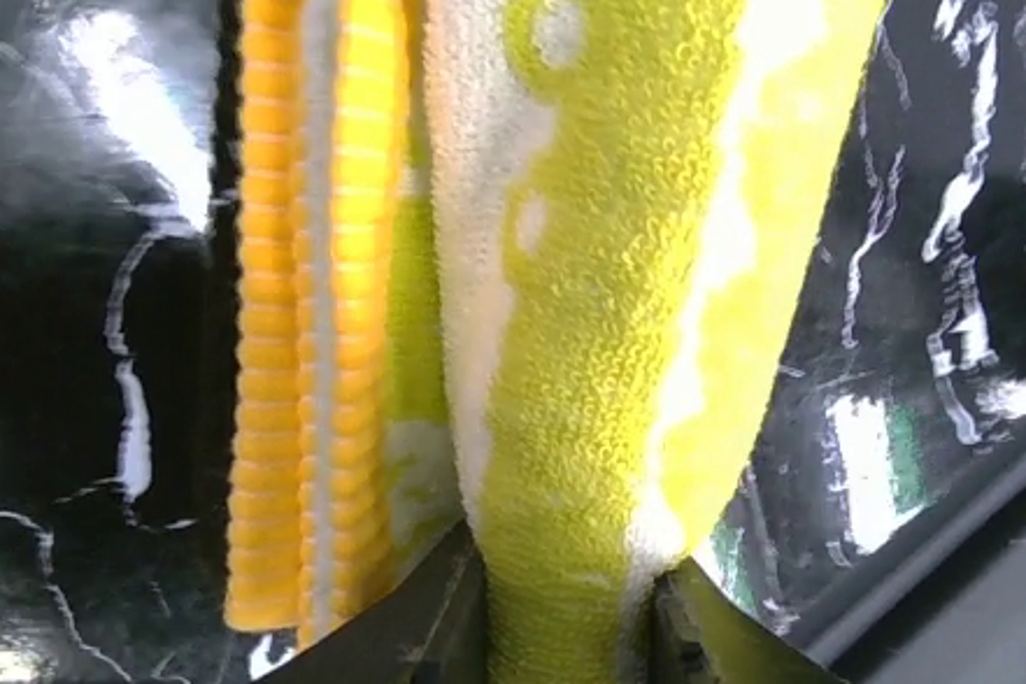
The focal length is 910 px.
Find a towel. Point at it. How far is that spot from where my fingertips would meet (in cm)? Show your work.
Where the fingertips would meet: at (571, 549), depth ≈ 14.9 cm
Towel: at (540, 329), depth ≈ 9.9 cm
Forward = object depth - fingertip depth = 9.9 - 14.9 = -5.0 cm
Right of the fingertips ≈ -0.3 cm
Down from the fingertips ≈ -3.1 cm
Distance = √(forward² + right² + down²) = √((-5.0)² + (-0.3)² + (-3.1)²) = 5.9 cm
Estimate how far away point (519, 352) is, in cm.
10.1
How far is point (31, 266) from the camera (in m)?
0.110
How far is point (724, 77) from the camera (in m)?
0.088
